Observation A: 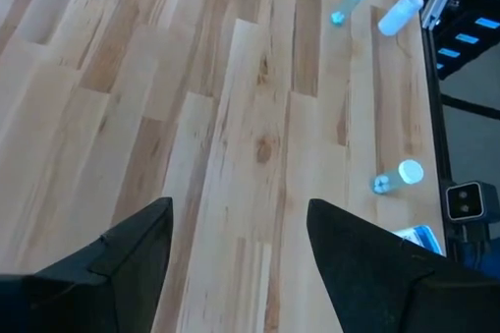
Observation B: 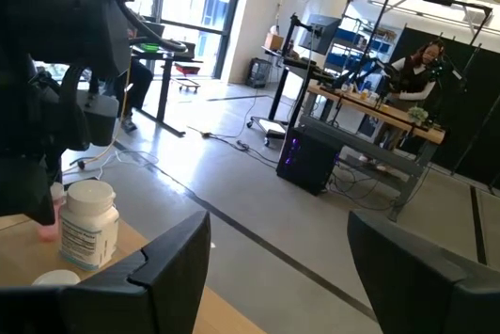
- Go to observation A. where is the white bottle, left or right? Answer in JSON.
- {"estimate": "right"}
